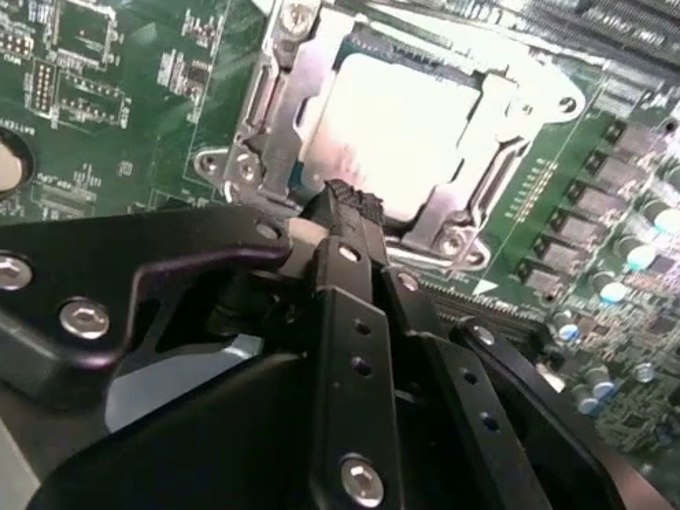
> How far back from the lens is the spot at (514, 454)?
8.1 centimeters
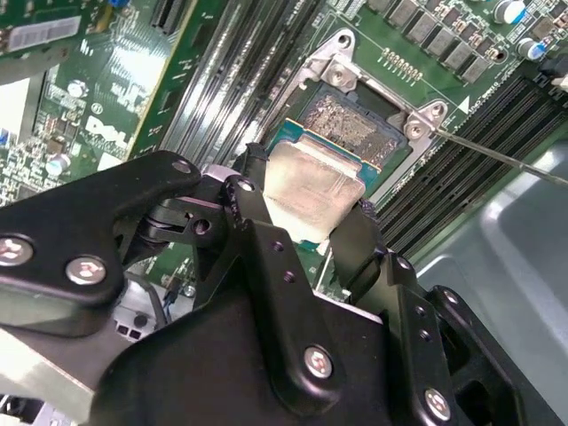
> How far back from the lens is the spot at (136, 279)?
22.5 centimeters
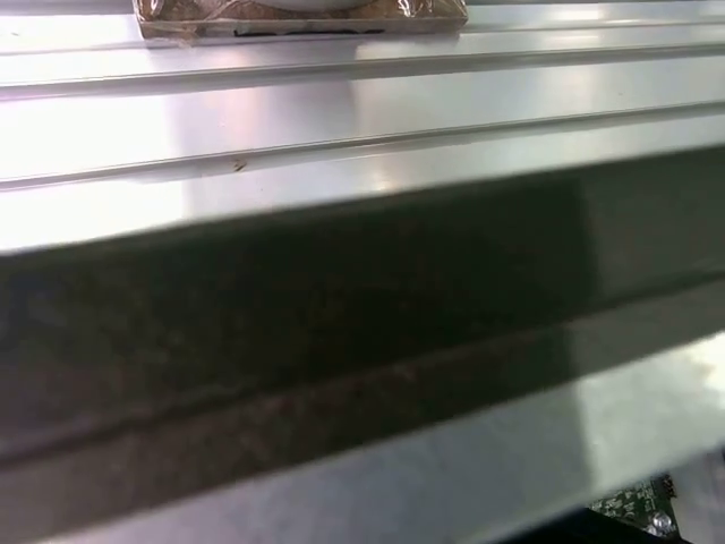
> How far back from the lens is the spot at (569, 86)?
25.5 centimeters
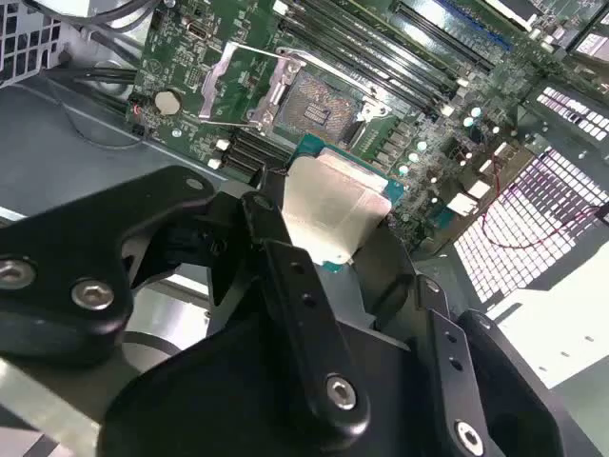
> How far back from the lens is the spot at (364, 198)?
14.3 centimeters
